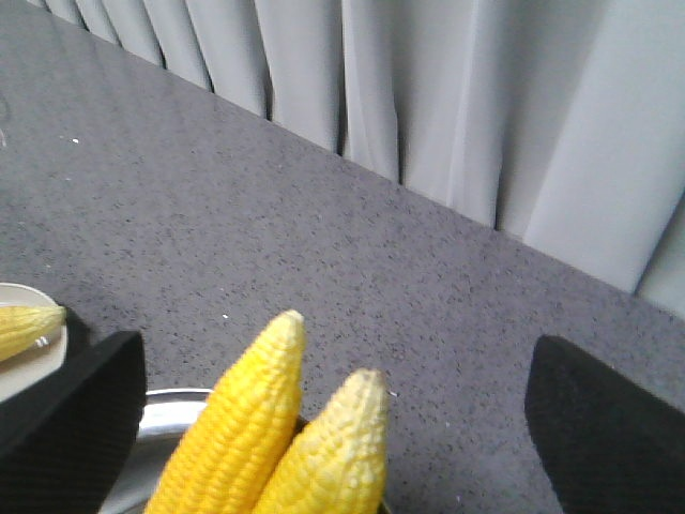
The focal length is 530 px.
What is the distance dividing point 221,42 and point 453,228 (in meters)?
0.371

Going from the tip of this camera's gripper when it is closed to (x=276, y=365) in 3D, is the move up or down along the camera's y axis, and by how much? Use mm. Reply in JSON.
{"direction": "down", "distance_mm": 20}

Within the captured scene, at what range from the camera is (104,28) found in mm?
879

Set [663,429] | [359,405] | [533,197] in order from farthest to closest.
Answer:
[533,197] > [359,405] > [663,429]

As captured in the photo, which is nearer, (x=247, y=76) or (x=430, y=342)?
(x=430, y=342)

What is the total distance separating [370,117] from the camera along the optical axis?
0.538 m

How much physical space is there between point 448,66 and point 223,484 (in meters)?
0.378

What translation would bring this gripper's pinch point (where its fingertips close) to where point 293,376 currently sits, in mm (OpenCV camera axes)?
(-19, 24, 93)

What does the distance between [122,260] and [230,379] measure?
1.151 feet

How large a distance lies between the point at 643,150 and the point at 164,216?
1.449 ft

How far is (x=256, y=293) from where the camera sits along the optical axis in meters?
0.479

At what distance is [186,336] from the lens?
45.1 cm

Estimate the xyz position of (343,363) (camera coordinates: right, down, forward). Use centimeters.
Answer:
(0.1, 9.8, 42.1)

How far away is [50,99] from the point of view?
77.0cm

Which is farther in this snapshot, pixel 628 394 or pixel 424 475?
pixel 424 475

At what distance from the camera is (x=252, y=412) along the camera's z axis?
208 millimetres

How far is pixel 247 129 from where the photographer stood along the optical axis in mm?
676

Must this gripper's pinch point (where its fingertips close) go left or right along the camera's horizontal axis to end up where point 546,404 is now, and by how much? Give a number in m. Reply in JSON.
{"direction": "right", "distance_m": 0.043}

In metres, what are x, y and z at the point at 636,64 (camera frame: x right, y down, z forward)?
(0.185, -0.111, 0.337)

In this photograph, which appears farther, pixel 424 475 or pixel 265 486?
pixel 424 475

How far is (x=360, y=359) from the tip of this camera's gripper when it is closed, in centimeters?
30.9

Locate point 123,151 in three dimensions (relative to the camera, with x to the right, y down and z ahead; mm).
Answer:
(-268, -109, 658)

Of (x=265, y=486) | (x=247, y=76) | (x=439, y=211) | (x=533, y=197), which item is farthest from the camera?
(x=247, y=76)

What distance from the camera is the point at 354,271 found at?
0.491m

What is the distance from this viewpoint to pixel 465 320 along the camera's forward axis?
443mm

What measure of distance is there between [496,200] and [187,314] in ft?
0.985

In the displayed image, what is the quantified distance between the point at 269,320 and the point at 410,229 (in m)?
0.167
